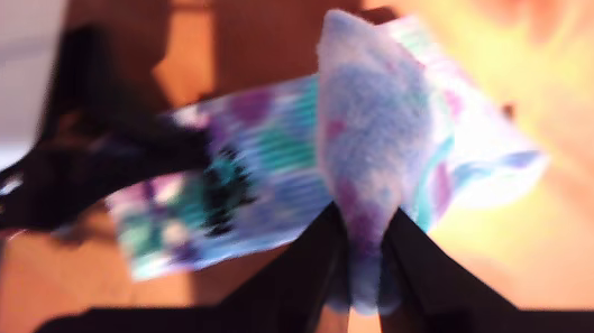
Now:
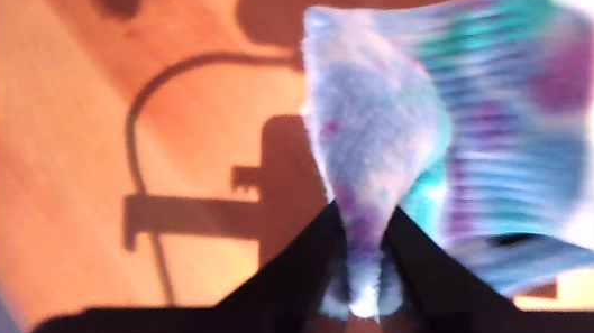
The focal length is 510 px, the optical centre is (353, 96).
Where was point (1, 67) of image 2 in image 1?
out of view
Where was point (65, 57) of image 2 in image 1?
out of view
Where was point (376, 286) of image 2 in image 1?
moved
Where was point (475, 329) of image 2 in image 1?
on the gripper
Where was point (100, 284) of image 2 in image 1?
[13, 272]
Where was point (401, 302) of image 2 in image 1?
on the gripper
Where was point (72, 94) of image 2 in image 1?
out of view
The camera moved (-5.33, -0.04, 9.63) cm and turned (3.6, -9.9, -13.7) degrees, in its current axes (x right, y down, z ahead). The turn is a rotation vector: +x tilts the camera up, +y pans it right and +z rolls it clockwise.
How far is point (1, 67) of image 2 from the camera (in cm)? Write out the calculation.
Match in image 1: out of view, so can't triangulate
Estimated depth ≈ 20.1 cm
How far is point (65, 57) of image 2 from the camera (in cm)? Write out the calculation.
Match in image 1: out of view, so can't triangulate
Estimated depth ≈ 19.5 cm
